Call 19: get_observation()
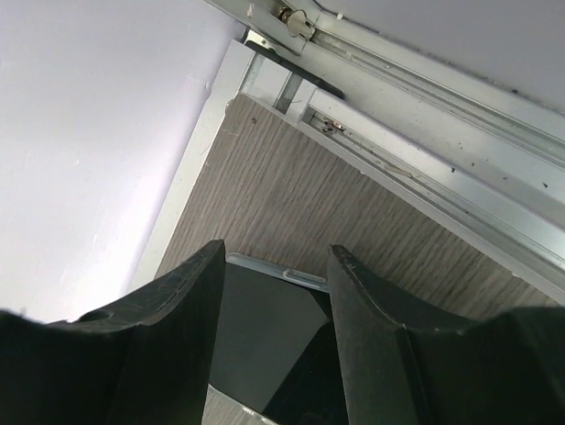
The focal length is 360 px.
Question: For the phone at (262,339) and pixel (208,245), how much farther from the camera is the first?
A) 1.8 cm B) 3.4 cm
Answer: B) 3.4 cm

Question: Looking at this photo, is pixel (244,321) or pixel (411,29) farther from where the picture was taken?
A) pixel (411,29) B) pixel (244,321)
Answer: B) pixel (244,321)

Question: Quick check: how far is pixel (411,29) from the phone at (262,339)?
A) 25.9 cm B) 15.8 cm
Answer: B) 15.8 cm

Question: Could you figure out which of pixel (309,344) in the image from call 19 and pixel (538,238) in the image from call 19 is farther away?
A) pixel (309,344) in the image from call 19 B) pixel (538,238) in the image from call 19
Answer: A) pixel (309,344) in the image from call 19

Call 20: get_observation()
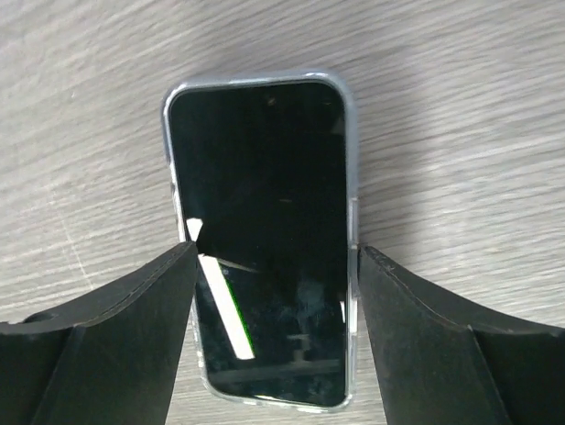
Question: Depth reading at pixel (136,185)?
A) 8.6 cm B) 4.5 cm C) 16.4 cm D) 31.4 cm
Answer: C) 16.4 cm

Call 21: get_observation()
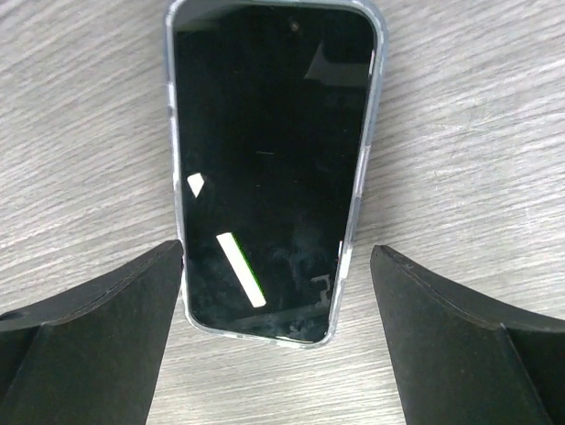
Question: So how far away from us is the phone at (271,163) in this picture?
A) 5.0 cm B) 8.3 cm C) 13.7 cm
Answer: C) 13.7 cm

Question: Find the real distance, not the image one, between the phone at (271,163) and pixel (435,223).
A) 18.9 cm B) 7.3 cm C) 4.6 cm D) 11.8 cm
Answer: B) 7.3 cm

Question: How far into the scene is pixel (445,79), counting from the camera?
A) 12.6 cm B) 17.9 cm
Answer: A) 12.6 cm

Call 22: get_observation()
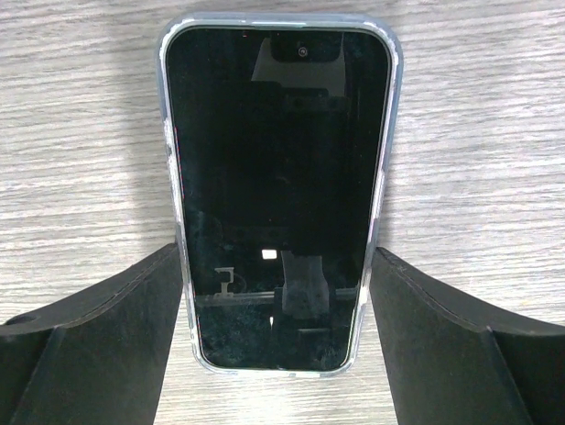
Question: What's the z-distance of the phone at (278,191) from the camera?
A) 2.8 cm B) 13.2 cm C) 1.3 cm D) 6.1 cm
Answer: B) 13.2 cm

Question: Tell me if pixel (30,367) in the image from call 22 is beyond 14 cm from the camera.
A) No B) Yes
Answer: A) No

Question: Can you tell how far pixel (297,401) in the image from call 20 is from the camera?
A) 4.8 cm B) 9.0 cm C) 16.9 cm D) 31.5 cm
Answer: C) 16.9 cm

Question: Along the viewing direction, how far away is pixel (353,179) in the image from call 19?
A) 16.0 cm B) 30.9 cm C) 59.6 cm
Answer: A) 16.0 cm

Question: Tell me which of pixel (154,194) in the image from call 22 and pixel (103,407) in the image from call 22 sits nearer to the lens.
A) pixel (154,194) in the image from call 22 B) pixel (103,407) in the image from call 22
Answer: B) pixel (103,407) in the image from call 22

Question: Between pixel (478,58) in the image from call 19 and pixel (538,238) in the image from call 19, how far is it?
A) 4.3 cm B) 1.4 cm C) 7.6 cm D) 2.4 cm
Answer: C) 7.6 cm

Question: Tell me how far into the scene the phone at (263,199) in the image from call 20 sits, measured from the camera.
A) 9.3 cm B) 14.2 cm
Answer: B) 14.2 cm

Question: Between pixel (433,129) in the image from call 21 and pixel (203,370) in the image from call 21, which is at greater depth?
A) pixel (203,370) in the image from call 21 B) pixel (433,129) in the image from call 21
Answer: A) pixel (203,370) in the image from call 21

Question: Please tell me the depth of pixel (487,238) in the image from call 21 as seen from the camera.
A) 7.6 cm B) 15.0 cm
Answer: B) 15.0 cm

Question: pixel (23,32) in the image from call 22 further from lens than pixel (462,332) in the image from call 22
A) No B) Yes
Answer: B) Yes

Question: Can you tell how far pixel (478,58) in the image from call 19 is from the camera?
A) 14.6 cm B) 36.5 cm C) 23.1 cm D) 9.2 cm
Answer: A) 14.6 cm

